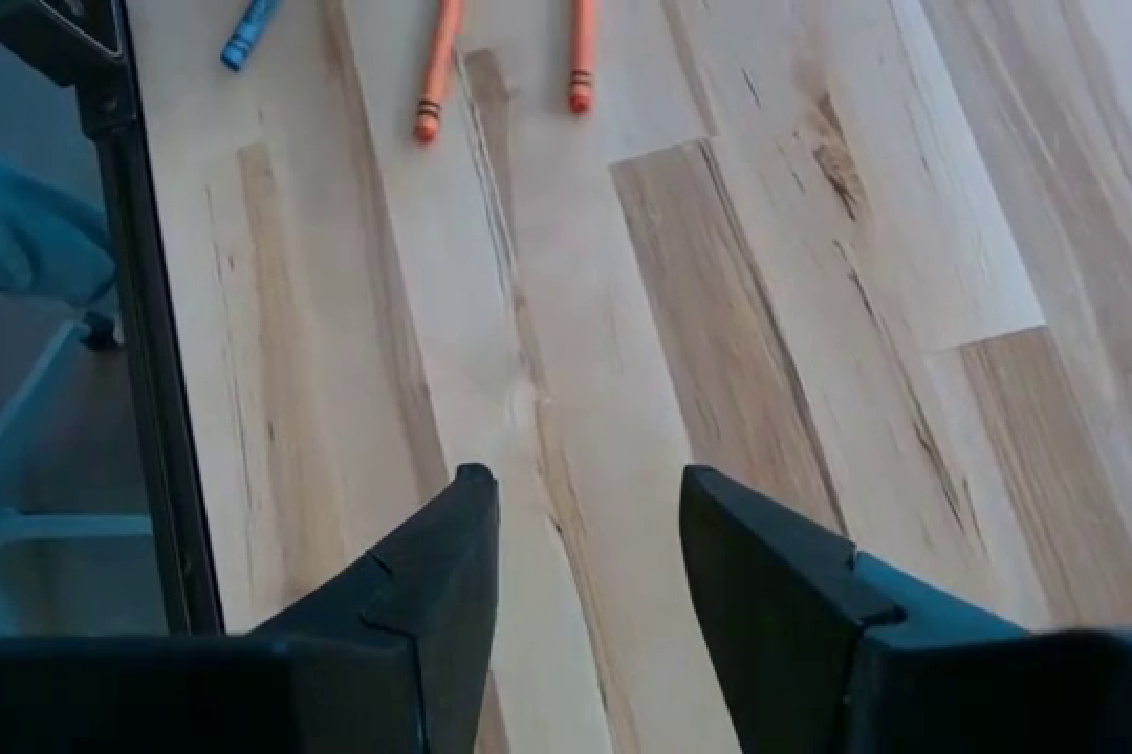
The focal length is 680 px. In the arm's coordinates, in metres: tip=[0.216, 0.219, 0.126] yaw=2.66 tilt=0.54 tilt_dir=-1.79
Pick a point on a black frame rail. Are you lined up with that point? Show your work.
Black frame rail: pixel (145, 359)
Where the gripper would land: (624, 487)
Gap right in the image ~ -0.187 m
Gap up in the image ~ 0.050 m
Image right, in the arm's axes = (cos(yaw), sin(yaw)) = (cos(2.66), sin(2.66)) = (-0.886, 0.463)
Image up, in the arm's axes = (-sin(yaw), cos(yaw)) = (-0.463, -0.886)
Move = gap right * image right + gap up * image up = -0.187 * (-0.886, 0.463) + 0.050 * (-0.463, -0.886) = (0.143, -0.131) m
New position = tip + move = (0.216, 0.219) + (0.143, -0.131) = (0.359, 0.088) m
Distance to move = sqrt(0.143**2 + (-0.131)**2) = 0.194 m
Lined up (within 0.02 m)? 0.194 >= 0.02, so no
